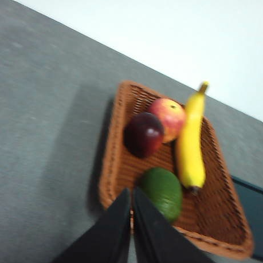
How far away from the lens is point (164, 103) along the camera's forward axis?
43.1cm

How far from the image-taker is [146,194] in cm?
30.3

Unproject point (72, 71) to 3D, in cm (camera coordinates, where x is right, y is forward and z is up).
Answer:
(-11.8, 52.9, 12.2)

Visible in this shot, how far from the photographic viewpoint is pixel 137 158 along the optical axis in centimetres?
40.4

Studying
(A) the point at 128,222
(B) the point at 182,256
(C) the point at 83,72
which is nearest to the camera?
(B) the point at 182,256

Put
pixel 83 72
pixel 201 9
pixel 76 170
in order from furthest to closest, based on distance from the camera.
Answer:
pixel 201 9
pixel 83 72
pixel 76 170

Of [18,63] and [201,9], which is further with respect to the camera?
[201,9]

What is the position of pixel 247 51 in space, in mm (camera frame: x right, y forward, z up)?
(314, 707, 215)

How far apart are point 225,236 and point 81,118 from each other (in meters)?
0.273

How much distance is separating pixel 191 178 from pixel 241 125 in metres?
0.443

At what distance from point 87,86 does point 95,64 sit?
0.111 metres

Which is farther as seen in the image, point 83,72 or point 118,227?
point 83,72

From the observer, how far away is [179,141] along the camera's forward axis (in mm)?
439

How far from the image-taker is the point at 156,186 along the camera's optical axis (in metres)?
0.304

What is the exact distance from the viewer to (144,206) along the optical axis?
0.331 feet

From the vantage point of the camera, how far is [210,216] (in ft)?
1.177

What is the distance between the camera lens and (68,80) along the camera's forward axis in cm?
49.5

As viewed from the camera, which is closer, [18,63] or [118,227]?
[118,227]

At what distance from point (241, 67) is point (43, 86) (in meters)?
0.554

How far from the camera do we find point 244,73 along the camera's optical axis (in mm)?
747

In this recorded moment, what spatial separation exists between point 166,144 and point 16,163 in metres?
0.257

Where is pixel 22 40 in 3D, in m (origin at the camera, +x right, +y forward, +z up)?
(-0.219, 0.526, 0.183)

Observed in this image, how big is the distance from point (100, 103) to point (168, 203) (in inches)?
10.13
